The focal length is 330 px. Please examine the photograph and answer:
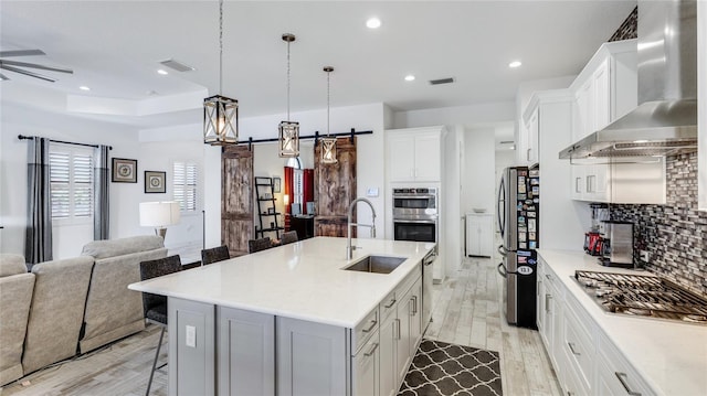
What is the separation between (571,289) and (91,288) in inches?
146

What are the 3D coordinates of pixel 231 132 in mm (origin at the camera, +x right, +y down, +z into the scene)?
(-855, -457, 2320)

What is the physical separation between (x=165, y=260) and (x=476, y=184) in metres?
6.76

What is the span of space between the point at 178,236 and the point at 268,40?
6385mm

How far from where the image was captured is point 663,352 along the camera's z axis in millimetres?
1223

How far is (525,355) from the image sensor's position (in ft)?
9.89

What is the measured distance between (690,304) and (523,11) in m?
2.27

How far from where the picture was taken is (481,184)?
7621mm

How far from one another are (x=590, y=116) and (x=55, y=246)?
8.00 metres

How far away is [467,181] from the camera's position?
25.3 feet

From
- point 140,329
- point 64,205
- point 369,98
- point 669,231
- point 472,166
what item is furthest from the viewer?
point 472,166

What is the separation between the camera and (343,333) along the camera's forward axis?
1.53 metres

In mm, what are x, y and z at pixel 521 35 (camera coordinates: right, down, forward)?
(1549, -1493, 3045)

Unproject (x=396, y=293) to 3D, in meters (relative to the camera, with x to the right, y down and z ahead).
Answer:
(0.28, 0.64, 2.20)

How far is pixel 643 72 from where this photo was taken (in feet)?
6.00

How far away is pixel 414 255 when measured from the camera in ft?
9.73

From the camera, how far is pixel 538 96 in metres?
3.28

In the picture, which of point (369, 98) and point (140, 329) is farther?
point (369, 98)

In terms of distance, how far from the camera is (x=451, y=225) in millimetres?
5875

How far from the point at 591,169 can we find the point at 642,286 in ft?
3.50

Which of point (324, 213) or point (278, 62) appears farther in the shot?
point (324, 213)

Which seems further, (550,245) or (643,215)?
(550,245)

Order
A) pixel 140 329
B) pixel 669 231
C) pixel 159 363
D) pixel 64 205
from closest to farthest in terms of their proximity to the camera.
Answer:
pixel 669 231 < pixel 159 363 < pixel 140 329 < pixel 64 205
